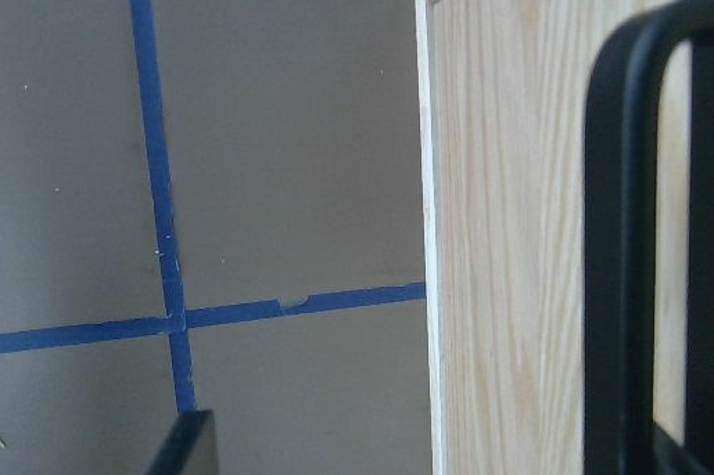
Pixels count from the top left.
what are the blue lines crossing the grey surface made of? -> looks like blue tape
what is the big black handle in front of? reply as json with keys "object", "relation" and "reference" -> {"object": "black handle", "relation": "in front of", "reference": "light wood panel"}
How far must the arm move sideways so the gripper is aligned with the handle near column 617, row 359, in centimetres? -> 3.8cm right.
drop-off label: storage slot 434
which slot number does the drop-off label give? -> slot 434
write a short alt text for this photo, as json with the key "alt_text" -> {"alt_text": "a light wood panel with a black handle beside a grey surface marked with crossing blue lines"}
